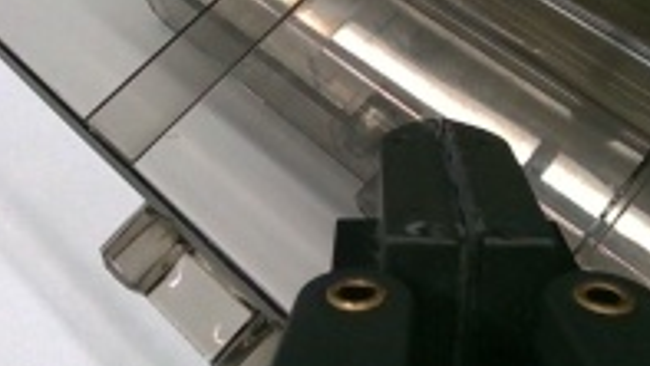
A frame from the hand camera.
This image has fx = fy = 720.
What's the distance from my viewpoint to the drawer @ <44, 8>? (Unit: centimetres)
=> 24.5
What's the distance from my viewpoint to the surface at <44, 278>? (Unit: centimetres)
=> 20.6
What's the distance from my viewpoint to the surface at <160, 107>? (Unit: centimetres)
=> 22.1
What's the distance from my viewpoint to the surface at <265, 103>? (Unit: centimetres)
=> 21.5
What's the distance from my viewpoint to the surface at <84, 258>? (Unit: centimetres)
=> 20.6
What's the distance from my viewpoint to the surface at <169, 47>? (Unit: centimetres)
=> 22.8
